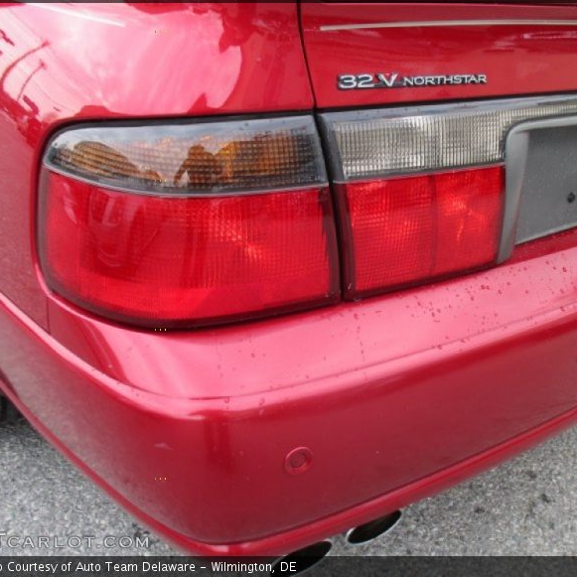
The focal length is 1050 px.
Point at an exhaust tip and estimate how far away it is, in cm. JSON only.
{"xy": [372, 528], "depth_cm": 126.3}
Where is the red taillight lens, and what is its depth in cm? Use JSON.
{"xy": [189, 228], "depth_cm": 99.8}
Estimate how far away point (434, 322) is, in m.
1.08
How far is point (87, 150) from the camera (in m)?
1.00
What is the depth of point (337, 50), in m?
1.01
